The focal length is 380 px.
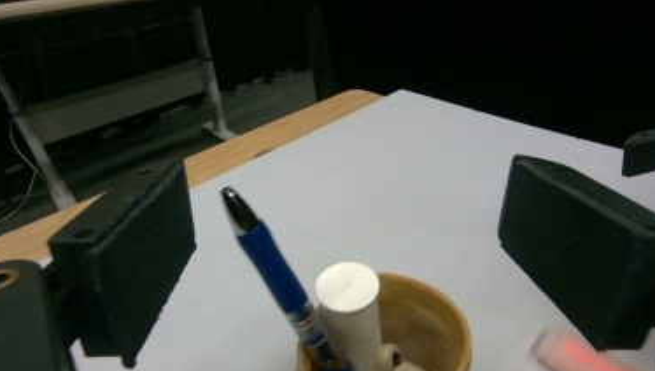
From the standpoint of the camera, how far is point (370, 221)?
1.119 ft

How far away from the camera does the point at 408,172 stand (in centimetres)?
40.3

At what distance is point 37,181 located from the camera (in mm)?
1592

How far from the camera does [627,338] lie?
7.1 cm

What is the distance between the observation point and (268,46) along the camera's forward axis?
2.419 metres

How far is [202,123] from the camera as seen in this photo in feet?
6.790

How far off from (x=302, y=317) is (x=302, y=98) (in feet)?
7.207

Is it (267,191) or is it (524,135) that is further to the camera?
(524,135)

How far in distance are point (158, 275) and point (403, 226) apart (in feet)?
0.884

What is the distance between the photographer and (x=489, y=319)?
0.830 feet

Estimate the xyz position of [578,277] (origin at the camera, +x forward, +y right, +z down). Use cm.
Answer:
(7.6, 5.0, 1.8)

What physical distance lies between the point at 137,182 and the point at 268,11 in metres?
2.491

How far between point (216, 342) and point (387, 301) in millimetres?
124

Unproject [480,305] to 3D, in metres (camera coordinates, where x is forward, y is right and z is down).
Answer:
(0.263, 0.106, 0.083)

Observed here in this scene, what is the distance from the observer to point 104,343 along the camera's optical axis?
0.233 feet

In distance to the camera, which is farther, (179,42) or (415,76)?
(179,42)

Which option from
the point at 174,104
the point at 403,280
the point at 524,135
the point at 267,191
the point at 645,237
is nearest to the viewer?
the point at 645,237

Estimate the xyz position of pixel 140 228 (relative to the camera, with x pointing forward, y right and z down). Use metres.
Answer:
(0.079, -0.039, 0.009)

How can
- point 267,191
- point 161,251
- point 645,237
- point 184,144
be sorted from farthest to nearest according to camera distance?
point 184,144 → point 267,191 → point 161,251 → point 645,237

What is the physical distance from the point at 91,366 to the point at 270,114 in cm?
192.8

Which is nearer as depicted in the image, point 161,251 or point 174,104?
point 161,251

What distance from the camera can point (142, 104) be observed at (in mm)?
1652

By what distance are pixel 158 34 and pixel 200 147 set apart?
62.0cm
